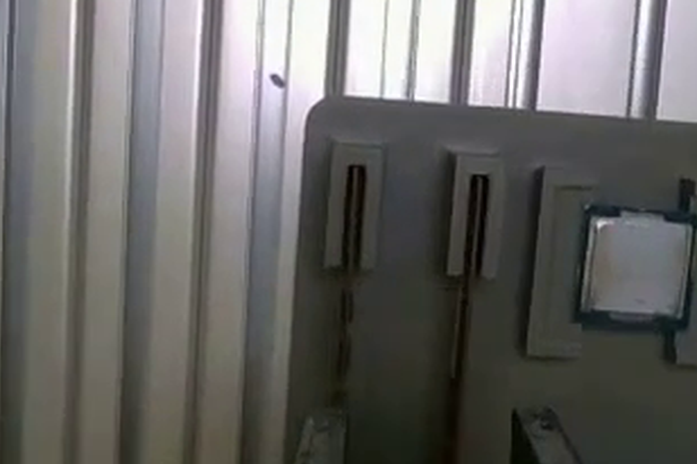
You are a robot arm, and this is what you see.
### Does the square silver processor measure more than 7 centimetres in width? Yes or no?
No.

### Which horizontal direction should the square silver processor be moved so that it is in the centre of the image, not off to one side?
left

